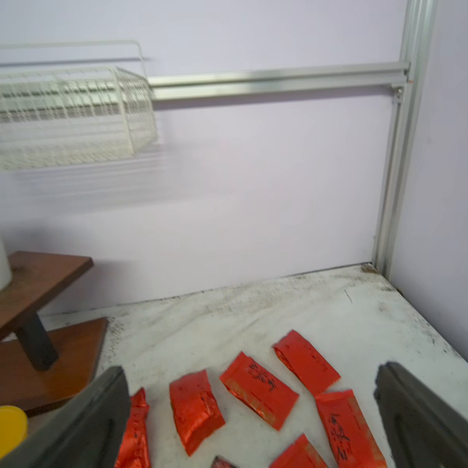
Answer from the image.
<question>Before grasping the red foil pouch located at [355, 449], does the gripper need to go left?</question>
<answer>No</answer>
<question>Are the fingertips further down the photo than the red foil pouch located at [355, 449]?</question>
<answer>No.</answer>
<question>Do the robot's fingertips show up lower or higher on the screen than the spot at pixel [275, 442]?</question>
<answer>The robot's fingertips are higher in the photo.</answer>
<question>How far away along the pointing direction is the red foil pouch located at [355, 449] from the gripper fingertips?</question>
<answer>The forward offset of the red foil pouch located at [355, 449] from the gripper's fingertips along the gripper's pointing direction is 10.1 cm.</answer>
